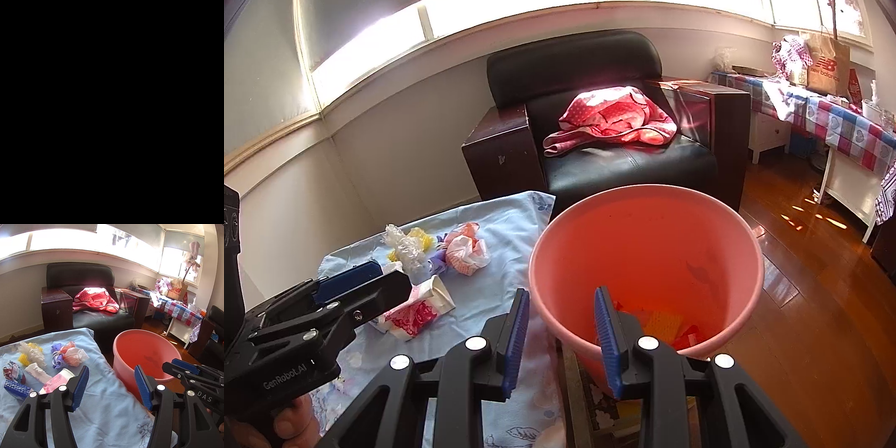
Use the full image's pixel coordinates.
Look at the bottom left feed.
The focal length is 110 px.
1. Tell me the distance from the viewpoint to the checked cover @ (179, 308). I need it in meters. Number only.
1.175
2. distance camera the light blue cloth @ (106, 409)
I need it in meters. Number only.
0.174
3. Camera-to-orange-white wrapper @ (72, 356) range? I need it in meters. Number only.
0.240
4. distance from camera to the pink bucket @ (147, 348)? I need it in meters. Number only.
0.411
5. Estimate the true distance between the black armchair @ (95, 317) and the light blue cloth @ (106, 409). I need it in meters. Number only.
0.689
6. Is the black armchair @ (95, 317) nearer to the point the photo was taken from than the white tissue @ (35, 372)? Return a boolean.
false
